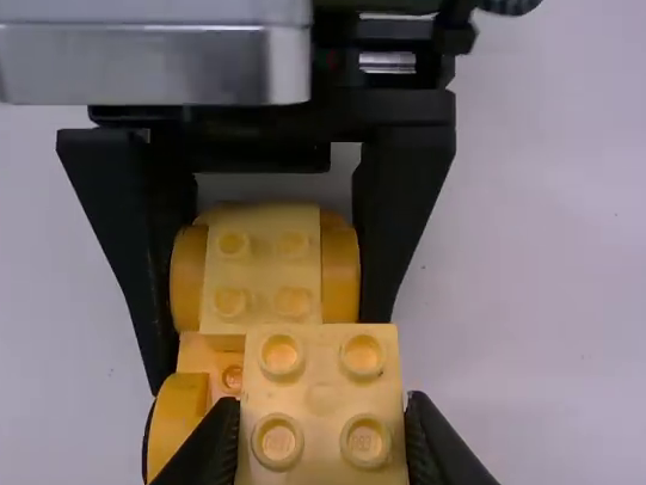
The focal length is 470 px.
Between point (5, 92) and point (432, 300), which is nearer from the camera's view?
point (5, 92)

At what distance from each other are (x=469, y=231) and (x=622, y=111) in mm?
110

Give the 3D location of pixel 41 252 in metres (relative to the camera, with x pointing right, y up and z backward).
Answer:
(-0.104, -0.004, -0.171)

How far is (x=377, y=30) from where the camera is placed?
11.8 centimetres

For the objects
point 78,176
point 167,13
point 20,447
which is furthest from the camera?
point 20,447

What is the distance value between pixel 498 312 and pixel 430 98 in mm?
92

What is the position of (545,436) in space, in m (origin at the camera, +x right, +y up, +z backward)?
(0.073, -0.064, -0.153)

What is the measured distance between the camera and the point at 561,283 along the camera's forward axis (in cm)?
17.9

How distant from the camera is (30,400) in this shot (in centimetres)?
14.7

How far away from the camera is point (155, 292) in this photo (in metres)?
0.127

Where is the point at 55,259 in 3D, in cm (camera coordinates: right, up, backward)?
(-9.8, -0.6, -17.0)

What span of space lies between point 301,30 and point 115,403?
13.3 cm

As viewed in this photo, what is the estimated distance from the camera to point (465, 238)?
186 millimetres

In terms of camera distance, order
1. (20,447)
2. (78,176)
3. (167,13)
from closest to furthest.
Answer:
(167,13)
(78,176)
(20,447)

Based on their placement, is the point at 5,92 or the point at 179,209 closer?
the point at 5,92

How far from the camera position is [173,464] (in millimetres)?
65

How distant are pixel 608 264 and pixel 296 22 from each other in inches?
6.83

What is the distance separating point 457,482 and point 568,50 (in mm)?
249

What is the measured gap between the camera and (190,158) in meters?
0.151

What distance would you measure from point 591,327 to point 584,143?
0.089 m

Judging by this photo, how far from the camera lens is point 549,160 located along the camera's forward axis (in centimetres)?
20.7

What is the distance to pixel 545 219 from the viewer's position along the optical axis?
0.193 metres
